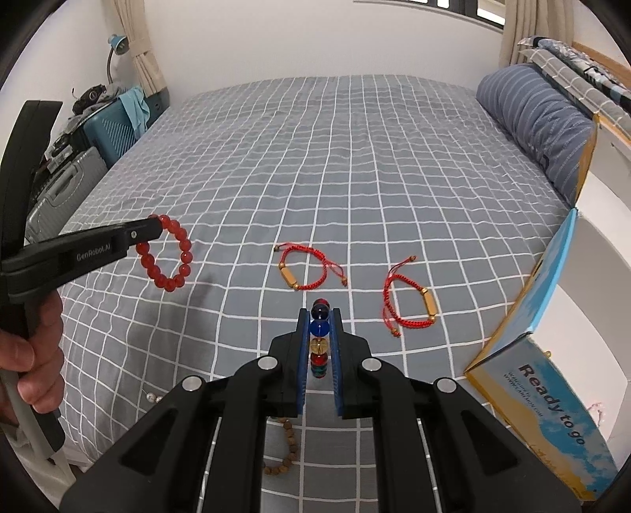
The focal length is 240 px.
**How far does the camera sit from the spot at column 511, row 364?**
Roughly 13.2 centimetres.

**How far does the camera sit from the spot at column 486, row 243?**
Roughly 29.8 centimetres.

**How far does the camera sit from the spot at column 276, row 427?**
Roughly 18.2 centimetres.

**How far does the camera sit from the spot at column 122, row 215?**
Roughly 41.6 centimetres.

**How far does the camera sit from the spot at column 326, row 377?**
Roughly 20.8 centimetres.

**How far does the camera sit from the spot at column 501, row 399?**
Roughly 15.5 centimetres.

